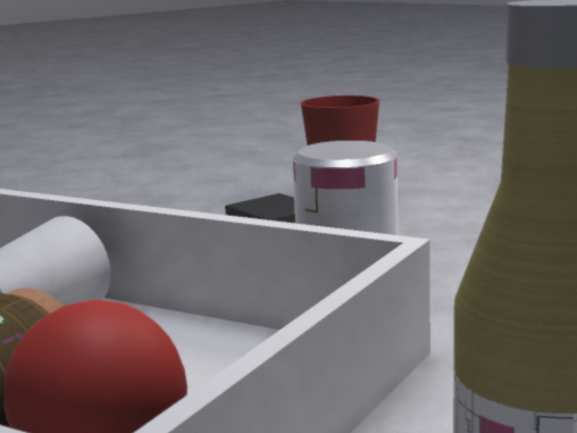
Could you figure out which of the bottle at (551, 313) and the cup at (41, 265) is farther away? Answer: cup
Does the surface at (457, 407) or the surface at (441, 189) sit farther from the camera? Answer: surface at (441, 189)
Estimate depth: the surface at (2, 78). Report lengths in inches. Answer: 82.3
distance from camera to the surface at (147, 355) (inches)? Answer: 16.4
